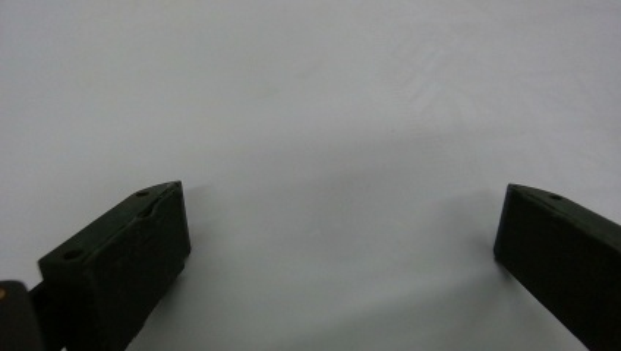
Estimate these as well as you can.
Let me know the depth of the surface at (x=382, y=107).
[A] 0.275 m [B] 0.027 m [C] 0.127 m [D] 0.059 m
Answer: C
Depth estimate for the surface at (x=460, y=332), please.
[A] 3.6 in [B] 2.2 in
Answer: A
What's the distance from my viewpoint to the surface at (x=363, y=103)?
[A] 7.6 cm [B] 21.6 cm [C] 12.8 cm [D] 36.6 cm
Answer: C
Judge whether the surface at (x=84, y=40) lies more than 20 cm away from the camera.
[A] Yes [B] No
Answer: B
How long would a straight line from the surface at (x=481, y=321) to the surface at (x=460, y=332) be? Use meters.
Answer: 0.007 m
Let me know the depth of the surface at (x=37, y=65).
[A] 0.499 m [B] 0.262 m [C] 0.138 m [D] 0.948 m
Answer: C
